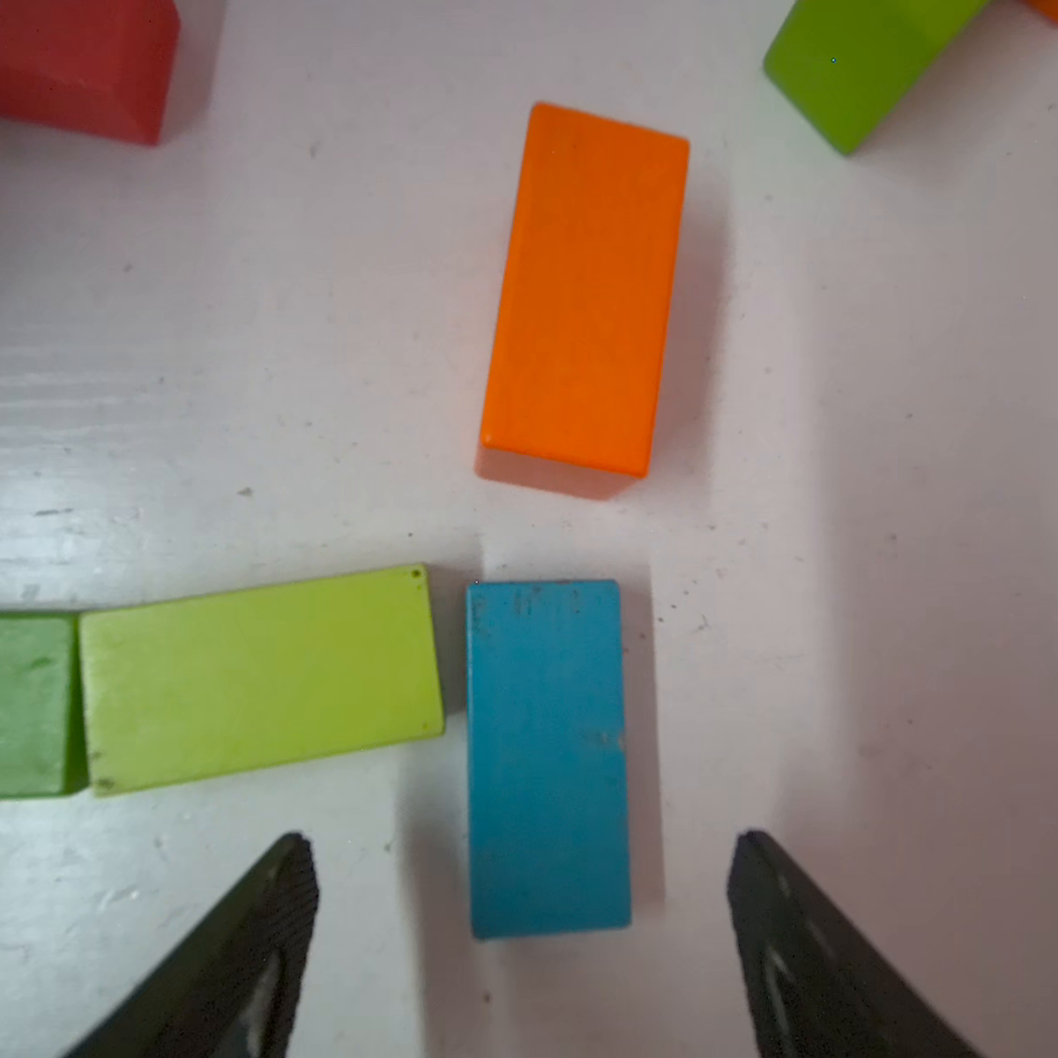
1. What depth would a depth sensor at the camera report for the blue block @ (547, 752) (cm)? Round it. Just the number.
11
2. Set the gripper width for the orange block @ (582, 294): how wide is it (cm)? Round it. Just the number.
3
3. With the gripper opened to 1.2 cm, will the blue block @ (547, 752) fit between the fingers? Return a boolean.
false
4. Check the length of the orange block @ (582, 294). Give it in cm. Round it. Just the number.
6
5. What's your best estimate of how long the light green block @ (263, 678) is (cm)? Round it. Just the number.
6
